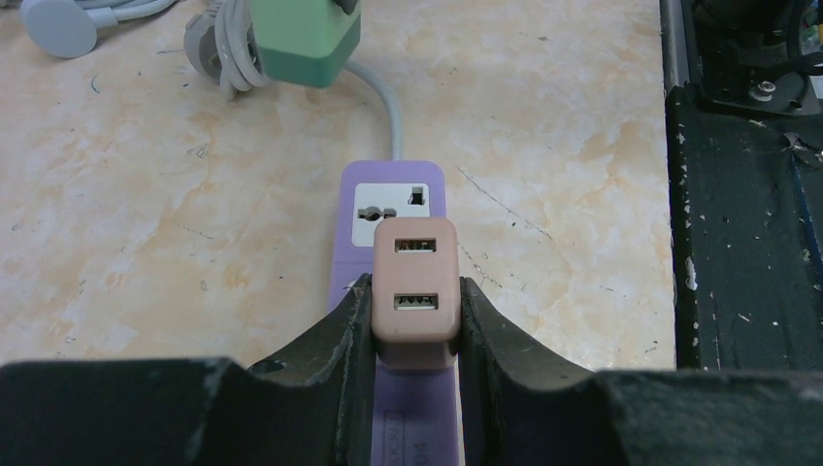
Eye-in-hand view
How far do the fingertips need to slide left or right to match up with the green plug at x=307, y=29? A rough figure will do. 4 centimetres left, approximately.
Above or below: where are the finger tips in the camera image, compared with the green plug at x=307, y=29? In the camera image, the finger tips are below the green plug at x=307, y=29.
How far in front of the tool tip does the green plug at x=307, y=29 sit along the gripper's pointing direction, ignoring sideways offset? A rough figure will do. Approx. 5 centimetres.
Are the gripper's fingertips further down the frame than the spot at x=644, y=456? No.
